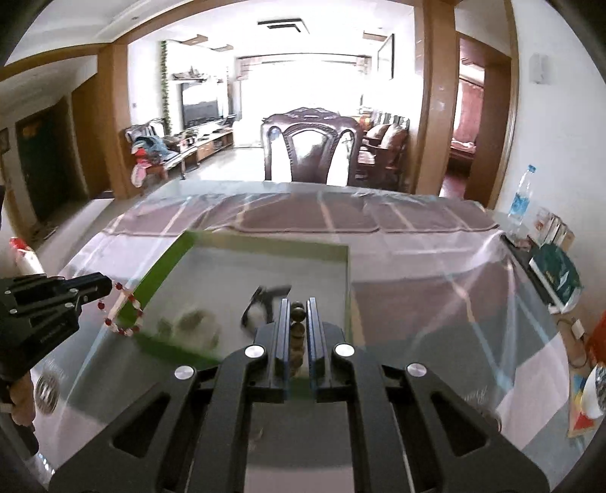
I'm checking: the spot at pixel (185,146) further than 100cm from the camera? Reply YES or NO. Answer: YES.
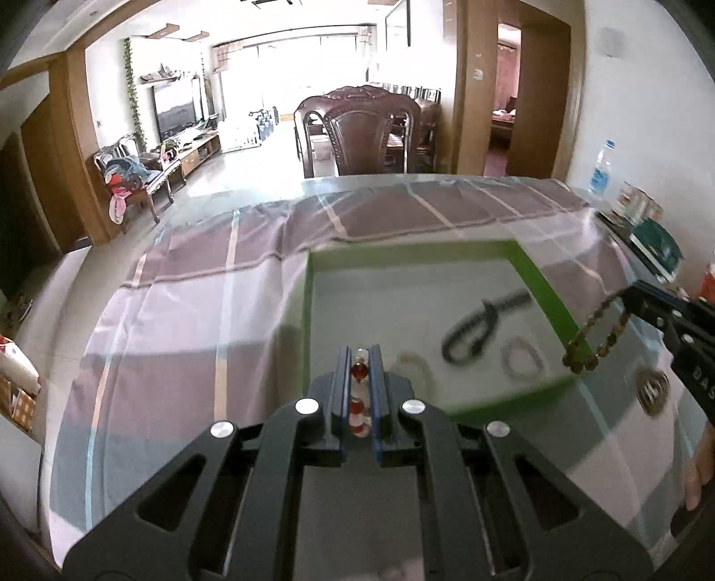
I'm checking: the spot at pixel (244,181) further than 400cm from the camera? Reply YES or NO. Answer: NO.
